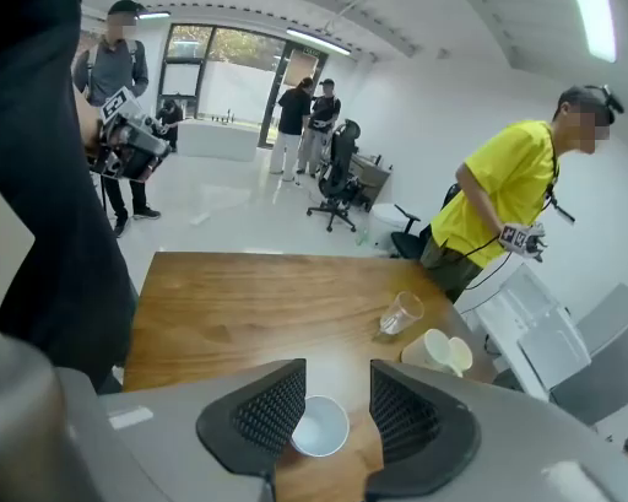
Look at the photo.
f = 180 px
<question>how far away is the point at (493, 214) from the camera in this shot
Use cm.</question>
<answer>Approx. 49.5 cm</answer>
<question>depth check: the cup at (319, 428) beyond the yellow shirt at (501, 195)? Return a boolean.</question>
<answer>False</answer>
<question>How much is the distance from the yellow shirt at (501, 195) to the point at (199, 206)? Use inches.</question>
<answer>Approx. 94.8 in</answer>
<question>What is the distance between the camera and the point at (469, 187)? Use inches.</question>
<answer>Approx. 21.2 in</answer>
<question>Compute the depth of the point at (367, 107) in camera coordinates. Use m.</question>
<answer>Approx. 3.210 m</answer>
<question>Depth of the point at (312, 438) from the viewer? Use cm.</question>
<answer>Approx. 19.9 cm</answer>
